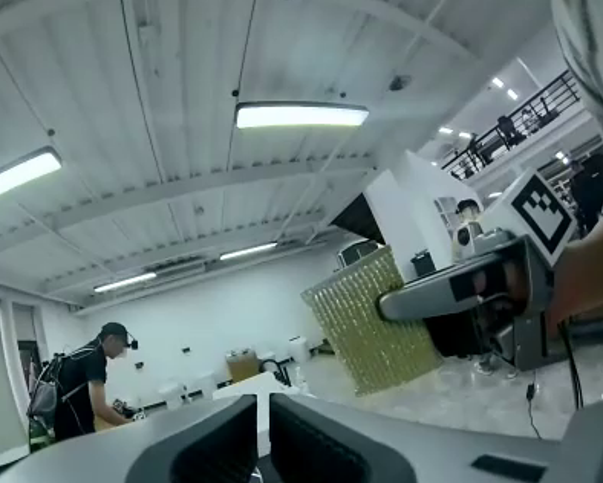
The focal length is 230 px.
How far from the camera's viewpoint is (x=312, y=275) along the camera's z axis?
5.726 metres

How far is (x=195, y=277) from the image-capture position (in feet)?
14.161

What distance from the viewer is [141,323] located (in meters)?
3.864

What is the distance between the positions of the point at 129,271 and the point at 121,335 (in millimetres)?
2792

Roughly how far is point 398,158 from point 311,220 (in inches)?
84.00

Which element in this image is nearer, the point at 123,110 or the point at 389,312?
the point at 389,312

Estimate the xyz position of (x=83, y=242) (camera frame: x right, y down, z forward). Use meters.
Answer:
(-2.883, -0.113, 2.296)

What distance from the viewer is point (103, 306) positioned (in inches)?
139.88

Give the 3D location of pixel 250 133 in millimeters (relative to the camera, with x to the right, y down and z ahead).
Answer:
(-479, -1089, 2217)

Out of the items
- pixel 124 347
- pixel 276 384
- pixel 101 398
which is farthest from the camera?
pixel 276 384

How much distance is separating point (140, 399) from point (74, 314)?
236.0 cm

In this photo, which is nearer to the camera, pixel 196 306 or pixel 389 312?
pixel 389 312

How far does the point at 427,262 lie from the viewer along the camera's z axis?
359.2cm

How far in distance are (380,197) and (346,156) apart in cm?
103.3

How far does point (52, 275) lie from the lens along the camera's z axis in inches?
97.78

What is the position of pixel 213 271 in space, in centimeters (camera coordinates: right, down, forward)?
(-179.3, 58.4, 445.7)

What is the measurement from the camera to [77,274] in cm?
280.6

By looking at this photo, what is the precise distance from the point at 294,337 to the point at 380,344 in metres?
5.257

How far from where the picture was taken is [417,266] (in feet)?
12.271

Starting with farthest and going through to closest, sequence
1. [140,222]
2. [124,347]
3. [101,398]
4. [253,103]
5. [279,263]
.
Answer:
1. [279,263]
2. [140,222]
3. [253,103]
4. [124,347]
5. [101,398]

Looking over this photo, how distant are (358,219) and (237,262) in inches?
112.08

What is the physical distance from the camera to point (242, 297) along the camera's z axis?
190.69 inches

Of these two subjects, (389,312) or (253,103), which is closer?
(389,312)
